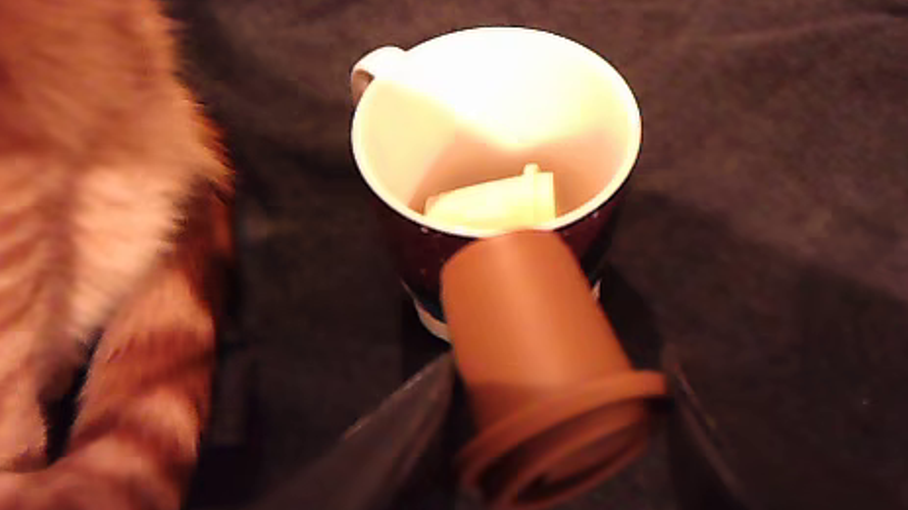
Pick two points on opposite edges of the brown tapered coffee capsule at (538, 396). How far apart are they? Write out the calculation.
Physical span ≈ 3.9 cm
Endpoints: (443, 267), (600, 481)
Span in pixels = √((600 - 443)² + (481 - 267)²) = 265 px
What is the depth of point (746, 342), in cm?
29.2
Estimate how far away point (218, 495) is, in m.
0.260
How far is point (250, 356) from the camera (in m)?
0.287
